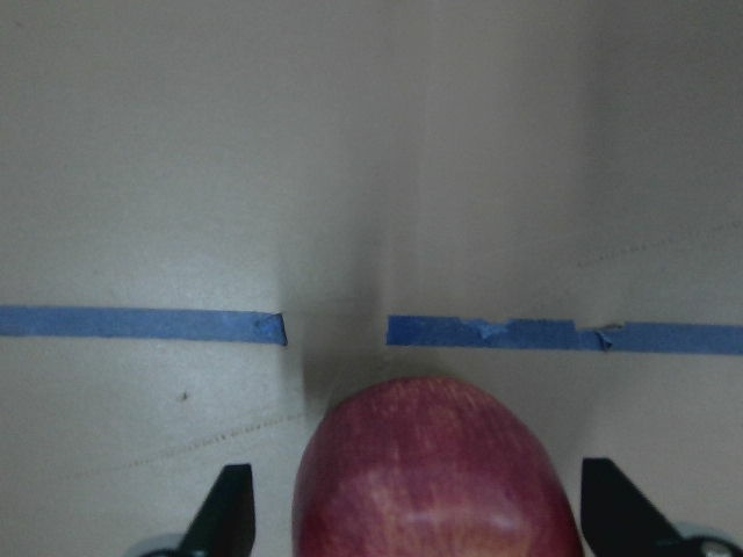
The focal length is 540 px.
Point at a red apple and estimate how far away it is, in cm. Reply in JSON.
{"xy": [434, 476], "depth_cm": 13.0}
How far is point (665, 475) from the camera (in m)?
0.182
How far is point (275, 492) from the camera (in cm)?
18.2
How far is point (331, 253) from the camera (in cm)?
16.7
